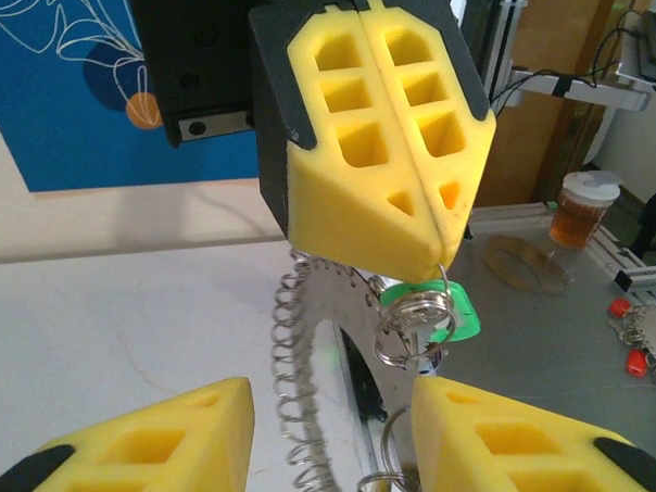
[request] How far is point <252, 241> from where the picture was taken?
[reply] Roughly 85.7 cm
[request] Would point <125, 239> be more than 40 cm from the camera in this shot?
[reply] Yes
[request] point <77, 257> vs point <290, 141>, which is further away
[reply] Point <77, 257>
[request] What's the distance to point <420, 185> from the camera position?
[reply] Roughly 9.1 cm
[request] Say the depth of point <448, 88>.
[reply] Roughly 9.9 cm
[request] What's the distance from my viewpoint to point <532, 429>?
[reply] Roughly 7.0 cm
